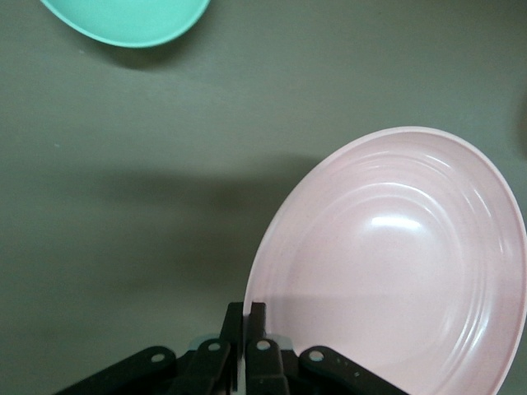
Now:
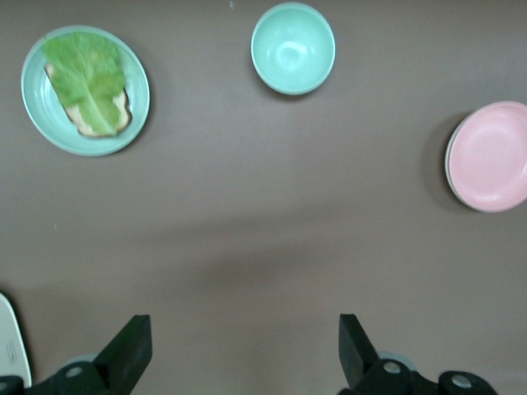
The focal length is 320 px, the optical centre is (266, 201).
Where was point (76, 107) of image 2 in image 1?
out of view
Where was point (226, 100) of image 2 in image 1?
out of view
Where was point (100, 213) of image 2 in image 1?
out of view
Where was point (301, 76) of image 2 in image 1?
[150, 23]
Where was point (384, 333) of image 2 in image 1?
out of view
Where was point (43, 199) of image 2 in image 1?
out of view
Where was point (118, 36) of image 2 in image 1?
out of view
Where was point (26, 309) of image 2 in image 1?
out of view
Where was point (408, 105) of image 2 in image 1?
[332, 136]
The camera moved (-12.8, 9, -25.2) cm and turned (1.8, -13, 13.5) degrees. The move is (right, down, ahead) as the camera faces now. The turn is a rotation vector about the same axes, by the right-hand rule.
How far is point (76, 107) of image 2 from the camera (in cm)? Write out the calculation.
Same point in image 1: out of view, so can't triangulate
Depth: about 51.6 cm
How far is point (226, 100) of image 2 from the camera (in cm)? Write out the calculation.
Same point in image 1: out of view, so can't triangulate
Depth: about 55.8 cm
